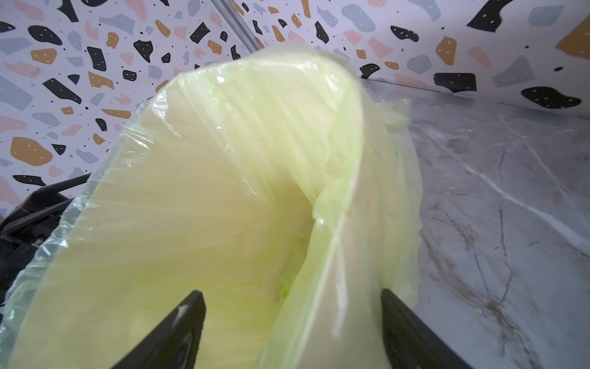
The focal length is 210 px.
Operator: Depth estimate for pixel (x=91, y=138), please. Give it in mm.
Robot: around 514 mm
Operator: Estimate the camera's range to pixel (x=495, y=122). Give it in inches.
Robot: around 10.4 in
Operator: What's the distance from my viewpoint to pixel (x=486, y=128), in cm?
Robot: around 26.8 cm
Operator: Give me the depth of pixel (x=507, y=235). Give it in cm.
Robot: around 22.0 cm
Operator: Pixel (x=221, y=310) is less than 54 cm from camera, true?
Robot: yep
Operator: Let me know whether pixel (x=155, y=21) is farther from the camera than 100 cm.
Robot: nope
